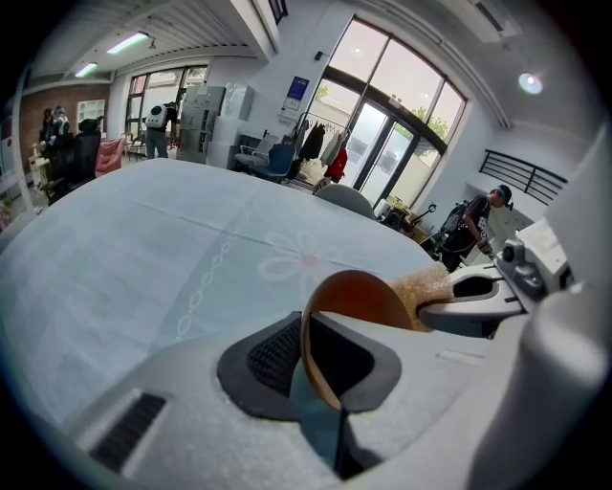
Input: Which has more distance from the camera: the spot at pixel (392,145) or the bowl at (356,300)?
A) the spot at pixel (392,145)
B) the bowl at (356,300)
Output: A
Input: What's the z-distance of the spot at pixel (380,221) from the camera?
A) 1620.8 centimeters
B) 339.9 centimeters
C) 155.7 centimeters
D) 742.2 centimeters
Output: B
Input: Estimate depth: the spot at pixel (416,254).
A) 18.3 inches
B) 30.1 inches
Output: A
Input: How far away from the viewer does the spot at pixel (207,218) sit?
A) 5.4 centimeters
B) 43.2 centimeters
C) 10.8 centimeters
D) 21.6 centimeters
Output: D
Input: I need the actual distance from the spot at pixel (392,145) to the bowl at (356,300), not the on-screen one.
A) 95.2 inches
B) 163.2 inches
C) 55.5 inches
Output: B
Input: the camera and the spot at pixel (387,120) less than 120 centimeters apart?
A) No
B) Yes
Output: A
